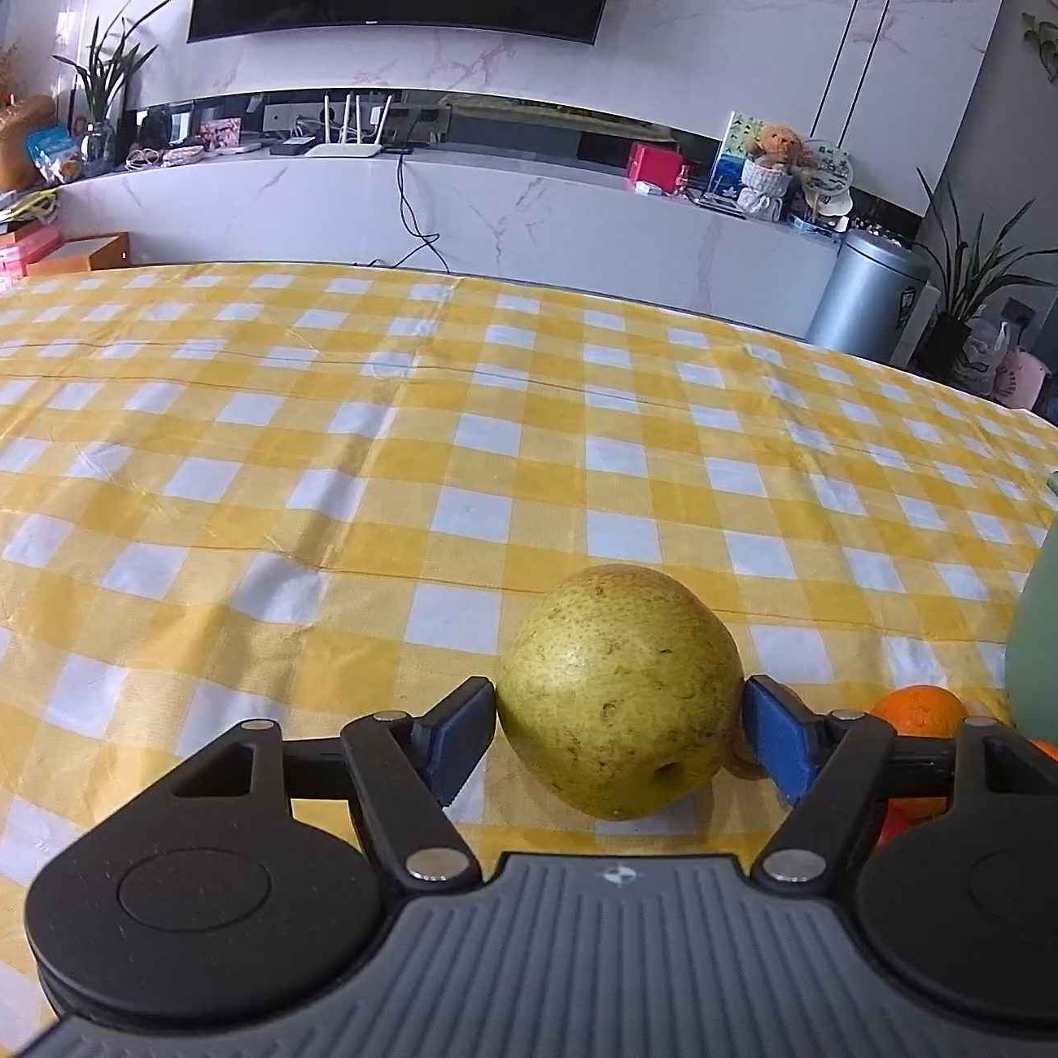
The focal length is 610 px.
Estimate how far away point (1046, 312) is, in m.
1.86
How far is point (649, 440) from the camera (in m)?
0.31
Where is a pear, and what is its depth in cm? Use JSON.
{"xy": [622, 677], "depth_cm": 12.3}
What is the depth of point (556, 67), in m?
1.29
